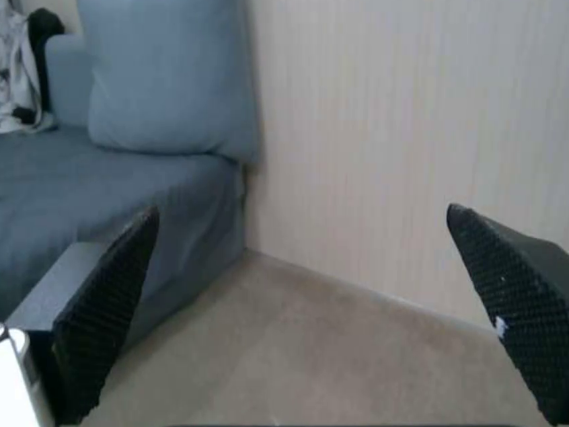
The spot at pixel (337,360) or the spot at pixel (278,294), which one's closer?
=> the spot at pixel (337,360)
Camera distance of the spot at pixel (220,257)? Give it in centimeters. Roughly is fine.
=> 103 cm
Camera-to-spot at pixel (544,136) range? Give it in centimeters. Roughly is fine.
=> 64 cm
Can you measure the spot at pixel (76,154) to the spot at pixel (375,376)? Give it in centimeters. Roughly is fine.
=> 100 cm
